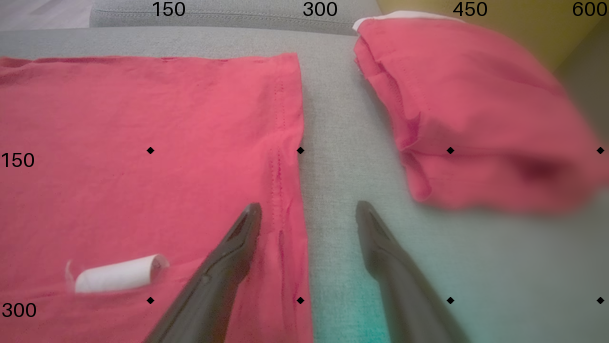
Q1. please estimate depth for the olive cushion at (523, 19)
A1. About 34.7 cm.

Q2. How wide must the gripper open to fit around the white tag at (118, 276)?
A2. About 1.1 cm.

